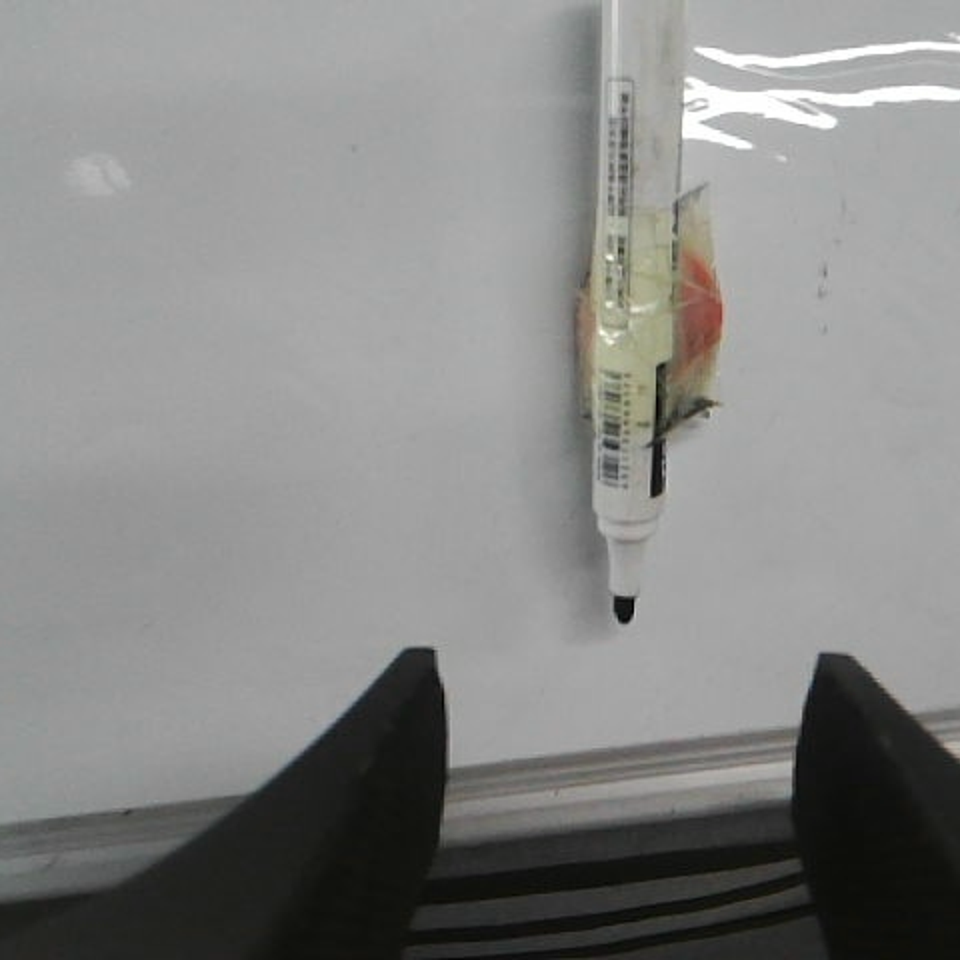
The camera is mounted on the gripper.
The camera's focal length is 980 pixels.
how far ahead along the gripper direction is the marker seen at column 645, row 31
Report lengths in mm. Still 94mm.
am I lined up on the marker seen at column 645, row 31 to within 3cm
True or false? False.
